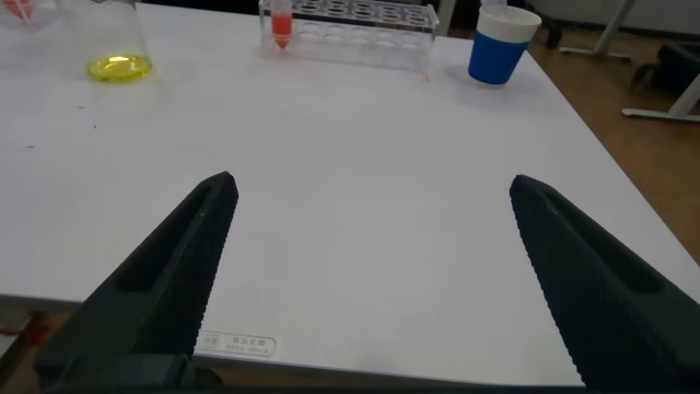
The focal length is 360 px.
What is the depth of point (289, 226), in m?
0.286
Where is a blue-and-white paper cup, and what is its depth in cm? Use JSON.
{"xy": [506, 29], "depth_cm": 43.5}
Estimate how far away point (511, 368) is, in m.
0.219
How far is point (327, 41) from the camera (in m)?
0.515
